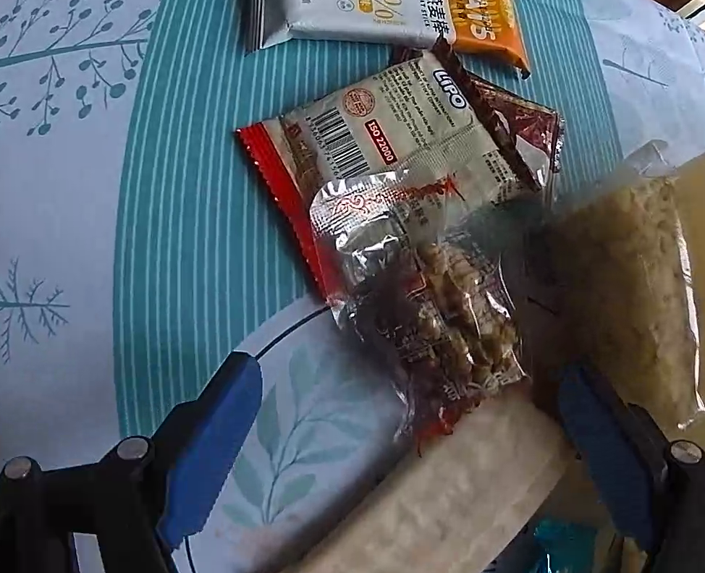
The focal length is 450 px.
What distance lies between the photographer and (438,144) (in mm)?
144

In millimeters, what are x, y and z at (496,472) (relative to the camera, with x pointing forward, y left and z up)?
(144, -50, -68)

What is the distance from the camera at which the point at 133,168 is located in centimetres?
14.2

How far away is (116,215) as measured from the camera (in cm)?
13.9

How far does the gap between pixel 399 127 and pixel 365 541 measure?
14.1 cm

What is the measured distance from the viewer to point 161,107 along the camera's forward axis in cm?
14.6

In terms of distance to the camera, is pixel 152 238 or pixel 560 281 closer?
pixel 152 238

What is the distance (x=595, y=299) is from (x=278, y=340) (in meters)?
0.113

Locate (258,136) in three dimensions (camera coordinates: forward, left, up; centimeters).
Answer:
(15.0, 3.4, 5.2)

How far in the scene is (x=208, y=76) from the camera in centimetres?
15.2

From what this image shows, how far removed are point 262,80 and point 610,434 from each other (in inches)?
6.36

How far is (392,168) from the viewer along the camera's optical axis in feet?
0.476

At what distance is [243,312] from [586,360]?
12.9 cm

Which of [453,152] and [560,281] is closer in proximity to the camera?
[453,152]

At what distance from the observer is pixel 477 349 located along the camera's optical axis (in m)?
0.133

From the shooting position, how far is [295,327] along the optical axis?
0.150 m

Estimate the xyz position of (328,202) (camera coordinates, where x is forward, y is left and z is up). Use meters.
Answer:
(0.141, 0.008, 0.027)

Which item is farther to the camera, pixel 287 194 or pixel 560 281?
pixel 560 281

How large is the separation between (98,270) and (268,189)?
0.067 meters

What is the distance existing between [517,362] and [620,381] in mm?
43

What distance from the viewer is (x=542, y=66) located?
7.53 inches
